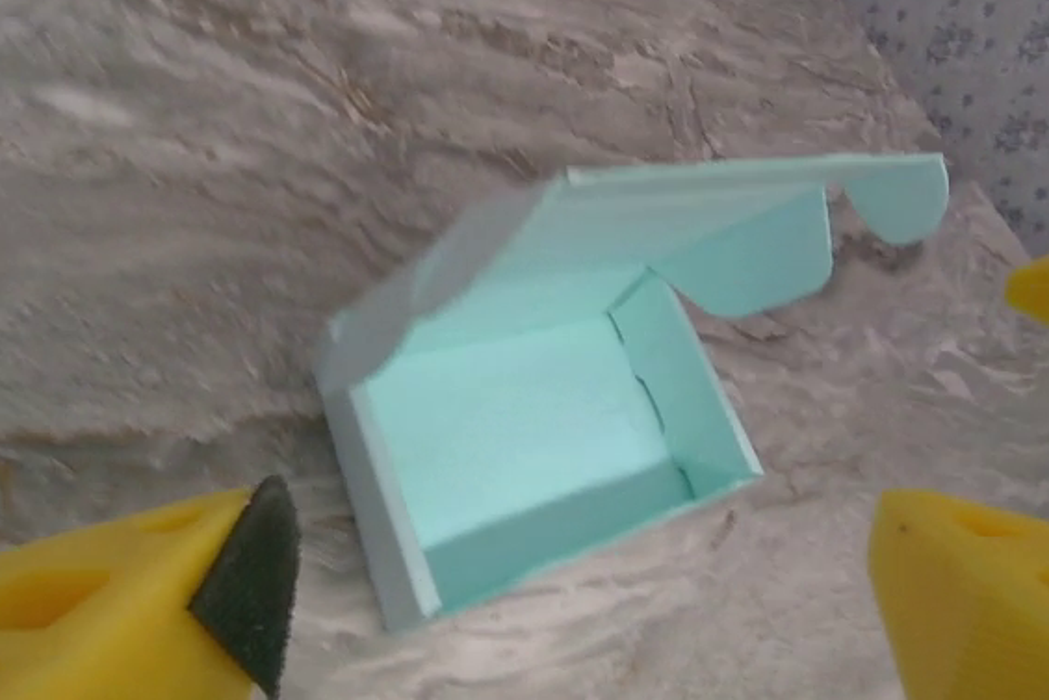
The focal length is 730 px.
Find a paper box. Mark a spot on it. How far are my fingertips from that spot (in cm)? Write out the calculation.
Where the fingertips would meet: at (574, 529), depth ≈ 9.3 cm
Paper box: at (518, 431), depth ≈ 30.3 cm
Forward = object depth - fingertip depth = 30.3 - 9.3 = 21.0 cm
Right of the fingertips ≈ -2.0 cm
Down from the fingertips ≈ 3.8 cm
Total distance = √(forward² + right² + down²) = √(21.0² + (-2.0)² + 3.8²) = 21.4 cm
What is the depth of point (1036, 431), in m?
0.49
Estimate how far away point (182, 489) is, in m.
0.23
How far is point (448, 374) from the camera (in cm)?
30.0
